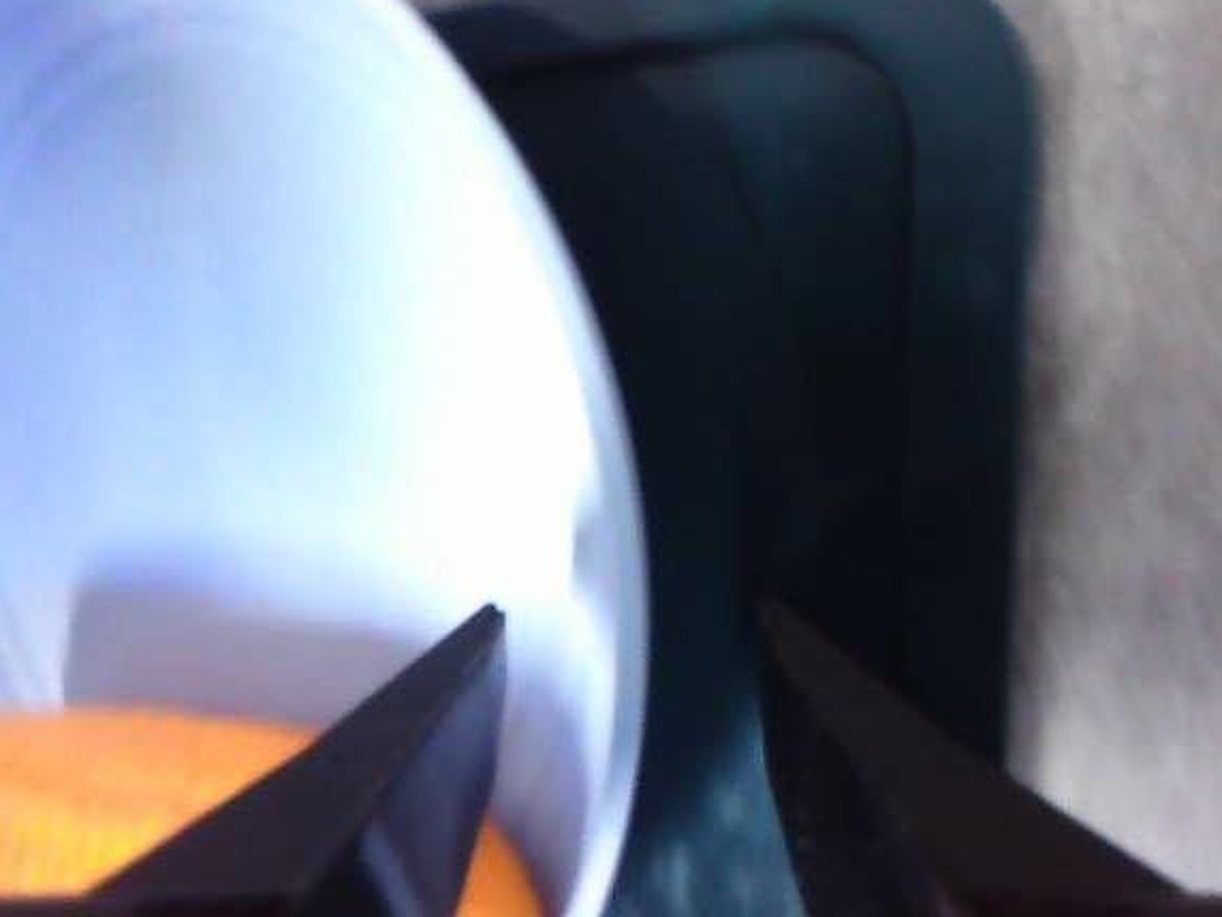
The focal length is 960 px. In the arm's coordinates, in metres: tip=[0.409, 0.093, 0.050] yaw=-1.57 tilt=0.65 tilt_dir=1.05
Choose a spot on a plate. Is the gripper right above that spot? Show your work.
Plate: at (251, 319)
Spot straight below the gripper: (635, 632)
Error right in the picture ≈ -0.068 m
Error up in the picture ≈ 0.040 m
Picture right, in the arm's axes = (cos(yaw), sin(yaw)) = (cos(-1.57), sin(-1.57)) = (0.001, -1.000)
Picture up, in the arm's axes = (-sin(yaw), cos(yaw)) = (1.000, 0.001)
Move = error right × picture right + error up × picture up = -0.068 × (0.001, -1.000) + 0.040 × (1.000, 0.001) = (0.040, 0.068) m
New position = tip + move = (0.409, 0.093) + (0.040, 0.068) = (0.449, 0.161) m
Distance to move = √(0.040² + 0.068²) = 0.079 m
Lined up (within 0.02 m)? 0.079 ≥ 0.02, so no
